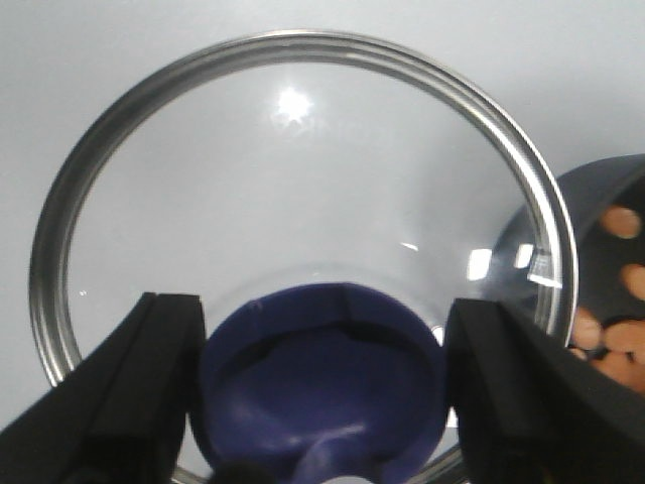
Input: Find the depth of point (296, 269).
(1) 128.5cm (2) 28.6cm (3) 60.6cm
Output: (2)
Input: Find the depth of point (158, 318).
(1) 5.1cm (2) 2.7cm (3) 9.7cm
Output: (3)
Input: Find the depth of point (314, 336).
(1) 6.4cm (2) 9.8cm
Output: (2)
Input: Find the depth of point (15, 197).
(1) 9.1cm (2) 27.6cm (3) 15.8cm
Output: (2)
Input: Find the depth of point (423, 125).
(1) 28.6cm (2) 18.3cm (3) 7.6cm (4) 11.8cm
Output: (1)
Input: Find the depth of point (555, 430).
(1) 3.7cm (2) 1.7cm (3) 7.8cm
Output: (3)
